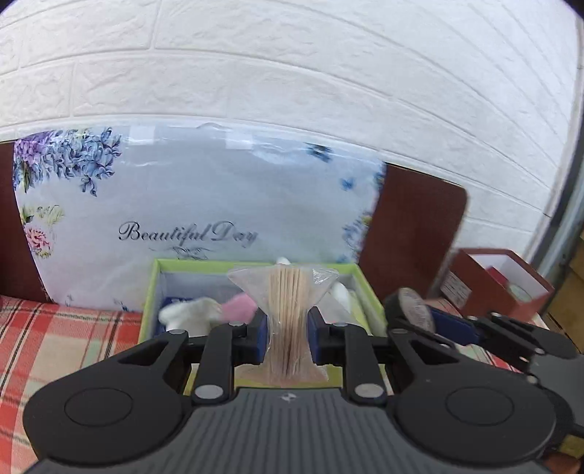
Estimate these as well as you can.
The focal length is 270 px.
(1) In three-dimensional space, how far apart are the spot at column 361, row 292 and the spot at column 256, row 283?
Solution: about 23.7 cm
(2) I'm trying to figure out if the spot at column 190, row 33 or the spot at column 361, row 292 is closer to the camera. Which?
Solution: the spot at column 190, row 33
(3) Work out whether the spot at column 109, row 92 or the spot at column 256, row 283 is the more distant one.
Solution: the spot at column 109, row 92
(4) depth of the spot at column 506, row 331
Solution: about 14.5 cm
(5) Is the gap between the camera and the spot at column 158, row 175 smaller than 59 cm?
Solution: yes
(6) So how far away from us is the spot at column 352, row 72 in this picture?
Solution: about 27.0 cm
